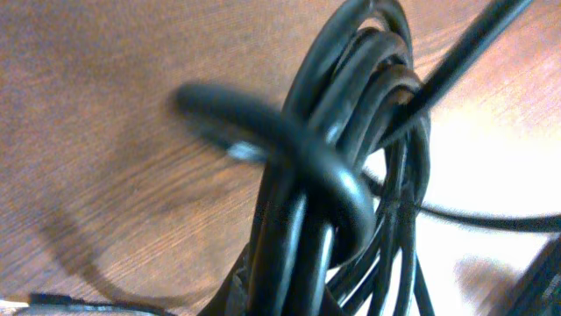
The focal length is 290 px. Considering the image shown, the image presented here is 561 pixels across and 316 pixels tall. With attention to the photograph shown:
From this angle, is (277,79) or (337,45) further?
(277,79)

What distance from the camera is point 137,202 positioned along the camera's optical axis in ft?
0.61

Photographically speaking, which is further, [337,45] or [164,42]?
[164,42]

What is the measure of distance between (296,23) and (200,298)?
8.99 inches

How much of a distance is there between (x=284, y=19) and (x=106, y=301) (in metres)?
0.24

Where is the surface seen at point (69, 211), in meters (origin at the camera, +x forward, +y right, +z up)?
(0.171, -0.128, -0.032)

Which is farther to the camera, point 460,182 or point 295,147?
point 460,182

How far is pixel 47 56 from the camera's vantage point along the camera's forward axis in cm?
16.8

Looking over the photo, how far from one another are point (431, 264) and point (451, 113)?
0.552 feet

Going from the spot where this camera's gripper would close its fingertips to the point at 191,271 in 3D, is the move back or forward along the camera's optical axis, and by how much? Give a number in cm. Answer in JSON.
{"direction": "forward", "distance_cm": 10.4}

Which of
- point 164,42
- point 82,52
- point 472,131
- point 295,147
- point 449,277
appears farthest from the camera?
point 472,131

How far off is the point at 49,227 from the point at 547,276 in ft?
1.76

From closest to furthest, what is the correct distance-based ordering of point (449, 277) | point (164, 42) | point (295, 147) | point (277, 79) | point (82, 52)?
point (295, 147), point (82, 52), point (164, 42), point (277, 79), point (449, 277)

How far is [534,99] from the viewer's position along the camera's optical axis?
397 mm

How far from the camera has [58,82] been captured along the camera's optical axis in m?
0.17

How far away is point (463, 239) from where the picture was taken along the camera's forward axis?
322mm

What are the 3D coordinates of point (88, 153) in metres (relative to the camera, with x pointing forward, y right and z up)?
(0.176, -0.120, 0.003)

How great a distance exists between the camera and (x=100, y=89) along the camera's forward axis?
179 mm

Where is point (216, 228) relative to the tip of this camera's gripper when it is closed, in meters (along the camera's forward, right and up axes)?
(0.112, -0.046, -0.017)

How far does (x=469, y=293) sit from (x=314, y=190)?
0.36 meters

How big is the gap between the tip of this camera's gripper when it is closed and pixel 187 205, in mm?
123

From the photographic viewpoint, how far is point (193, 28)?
20.5cm

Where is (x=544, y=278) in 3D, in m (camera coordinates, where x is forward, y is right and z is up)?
(0.369, 0.344, -0.157)

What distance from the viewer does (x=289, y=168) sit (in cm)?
6.4

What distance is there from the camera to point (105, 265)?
177mm

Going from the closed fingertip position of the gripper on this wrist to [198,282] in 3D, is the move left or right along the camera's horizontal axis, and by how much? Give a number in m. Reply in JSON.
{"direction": "left", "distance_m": 0.058}

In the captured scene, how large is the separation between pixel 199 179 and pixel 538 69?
1.620 feet
